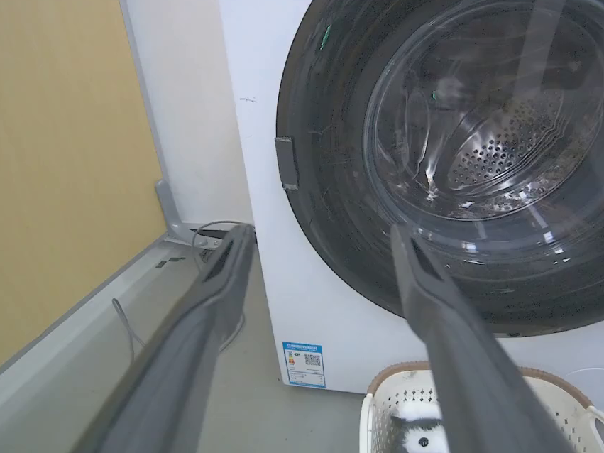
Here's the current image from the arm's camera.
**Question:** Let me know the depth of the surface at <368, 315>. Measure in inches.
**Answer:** 20.6 in

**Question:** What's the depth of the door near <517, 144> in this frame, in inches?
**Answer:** 15.9 in

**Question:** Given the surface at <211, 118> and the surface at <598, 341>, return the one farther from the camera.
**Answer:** the surface at <211, 118>

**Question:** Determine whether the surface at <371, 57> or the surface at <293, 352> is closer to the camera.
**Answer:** the surface at <371, 57>

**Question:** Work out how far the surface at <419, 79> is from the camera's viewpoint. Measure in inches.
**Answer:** 14.9 in

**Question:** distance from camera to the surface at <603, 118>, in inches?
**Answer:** 14.4 in

